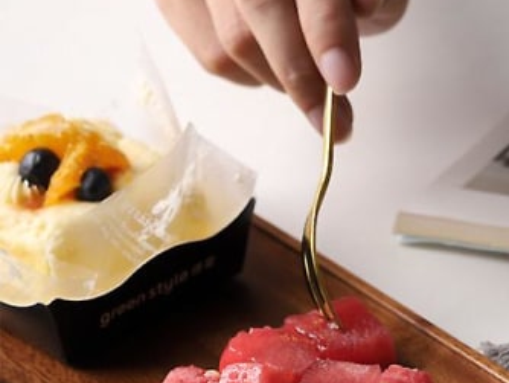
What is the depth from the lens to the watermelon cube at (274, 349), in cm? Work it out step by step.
Opposite edges: (222, 350), (318, 355)
Real size across the view ≈ 3.4 cm
Apparent size = sqrt((318 - 222)^2 + (355 - 350)^2) = 96 px
Focal length ≈ 2250 px
Depth = focal length * real size / apparent size = 2250 * 3.4 / 96 = 79.7 cm
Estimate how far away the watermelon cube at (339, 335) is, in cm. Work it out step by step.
Opposite edges: (283, 325), (392, 339)
Real size across the view ≈ 4.0 cm
Apparent size = sqrt((392 - 283)^2 + (339 - 325)^2) = 110 px
Depth = focal length * real size / apparent size = 2250 * 4.0 / 110 = 81.8 cm
